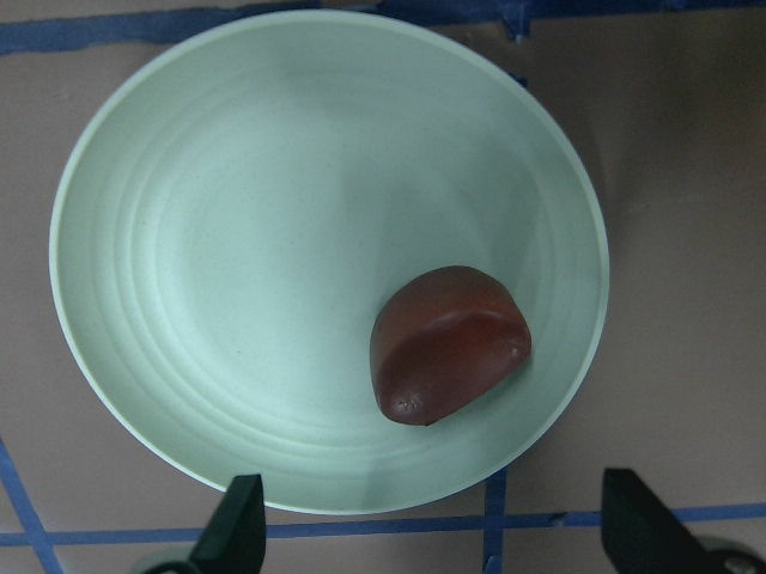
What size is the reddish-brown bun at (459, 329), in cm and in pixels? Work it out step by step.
Real span ≈ 6.0 cm
Edges: (372, 384), (512, 297)
Span in the image = √((512 - 372)² + (384 - 297)²) = 165 px
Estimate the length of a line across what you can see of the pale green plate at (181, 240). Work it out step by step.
Real span ≈ 19.4 cm
Edges: (49, 263), (608, 263)
Span in the image = 608 - 49 = 559 px
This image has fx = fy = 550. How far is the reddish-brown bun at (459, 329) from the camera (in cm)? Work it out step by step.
Distance from the camera = focal length × real span / span in the image = 550 × 6.0 / 165 = 20.0 cm
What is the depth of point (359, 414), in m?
0.249
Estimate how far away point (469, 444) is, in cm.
24.2
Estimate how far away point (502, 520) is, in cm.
28.5
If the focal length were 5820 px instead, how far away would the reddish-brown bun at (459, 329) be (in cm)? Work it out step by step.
Distance from the camera = focal length × real span / span in the image = 5820 × 6.0 / 165 = 211.6 cm
